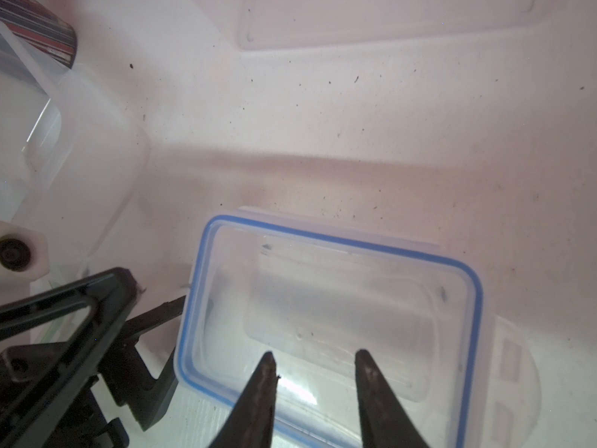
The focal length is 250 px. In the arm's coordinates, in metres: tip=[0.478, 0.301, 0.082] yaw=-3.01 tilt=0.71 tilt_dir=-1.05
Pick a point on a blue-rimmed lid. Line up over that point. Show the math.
Blue-rimmed lid: at (299, 290)
Spot straight below the gripper: (348, 329)
Gap right in the picture ≈ -0.032 m
Gap up in the picture ≈ 0.021 m
Picture right, in the arm's axes = (cos(yaw), sin(yaw)) = (cos(-3.01), sin(-3.01)) = (-0.991, -0.131)
Picture up, in the arm's axes = (-sin(yaw), cos(yaw)) = (0.131, -0.991)
Move = gap right * picture right + gap up * picture up = -0.032 * (-0.991, -0.131) + 0.021 * (0.131, -0.991) = (0.034, -0.017) m
Target = tip + move = (0.478, 0.301) + (0.034, -0.017) = (0.512, 0.284) m
Length of the move = sqrt(0.034^2 + (-0.017)^2) = 0.038 m
Lined up before the move (within 0.02 m)? 0.038 >= 0.02, so no
